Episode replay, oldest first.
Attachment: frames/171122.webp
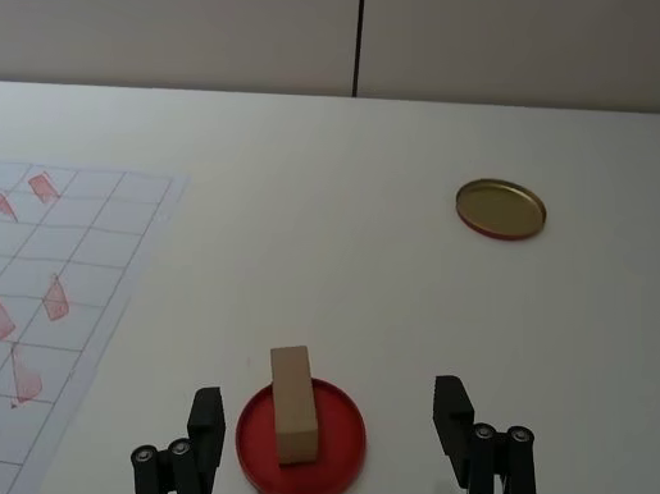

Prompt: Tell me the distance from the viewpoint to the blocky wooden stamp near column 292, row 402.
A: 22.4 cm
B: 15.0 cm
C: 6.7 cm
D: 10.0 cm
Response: A

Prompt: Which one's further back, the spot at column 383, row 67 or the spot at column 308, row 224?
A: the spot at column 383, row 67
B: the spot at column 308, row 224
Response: A

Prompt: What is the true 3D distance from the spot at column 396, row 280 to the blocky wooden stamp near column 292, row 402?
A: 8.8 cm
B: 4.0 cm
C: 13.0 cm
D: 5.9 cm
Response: C

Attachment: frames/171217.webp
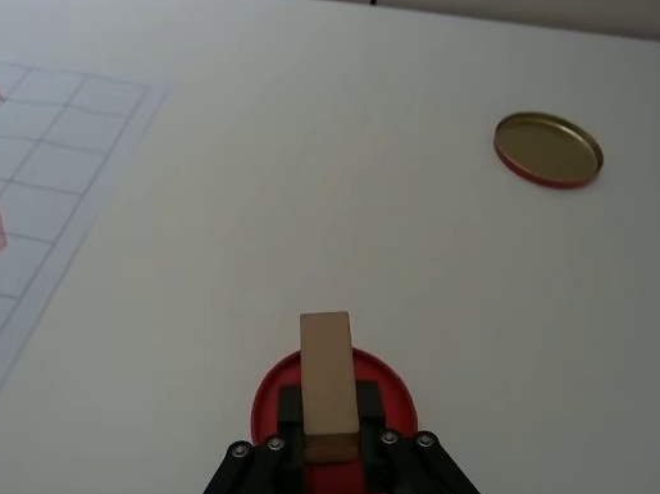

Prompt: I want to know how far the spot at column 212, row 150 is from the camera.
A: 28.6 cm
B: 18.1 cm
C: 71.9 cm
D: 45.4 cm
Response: A

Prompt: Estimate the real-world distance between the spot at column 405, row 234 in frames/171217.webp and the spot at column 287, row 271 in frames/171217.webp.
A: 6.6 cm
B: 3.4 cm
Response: A

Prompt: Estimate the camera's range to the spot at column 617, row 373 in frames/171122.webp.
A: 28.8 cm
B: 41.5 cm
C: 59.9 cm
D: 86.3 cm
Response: A

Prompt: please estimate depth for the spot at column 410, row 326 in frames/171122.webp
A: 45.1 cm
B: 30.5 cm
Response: B

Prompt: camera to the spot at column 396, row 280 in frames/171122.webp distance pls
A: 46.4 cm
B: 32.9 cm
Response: B

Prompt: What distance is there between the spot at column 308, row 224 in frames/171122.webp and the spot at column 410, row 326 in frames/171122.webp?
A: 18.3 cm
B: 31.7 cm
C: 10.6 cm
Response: C

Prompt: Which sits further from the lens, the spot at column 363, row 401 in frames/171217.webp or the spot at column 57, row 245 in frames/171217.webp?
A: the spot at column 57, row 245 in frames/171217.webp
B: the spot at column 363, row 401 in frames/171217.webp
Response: A

